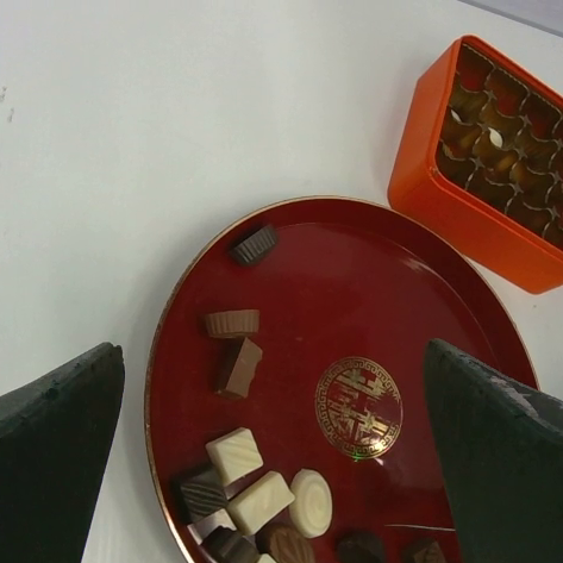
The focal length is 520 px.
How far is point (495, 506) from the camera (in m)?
0.100
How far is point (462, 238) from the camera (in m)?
0.436
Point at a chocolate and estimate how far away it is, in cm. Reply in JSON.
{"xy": [282, 542], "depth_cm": 29.3}
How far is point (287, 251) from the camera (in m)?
0.374
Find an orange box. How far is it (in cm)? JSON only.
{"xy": [495, 181], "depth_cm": 44.6}
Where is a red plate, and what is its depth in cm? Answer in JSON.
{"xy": [363, 288], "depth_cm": 39.2}
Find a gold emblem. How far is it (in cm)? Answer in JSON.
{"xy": [360, 405], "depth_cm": 35.7}
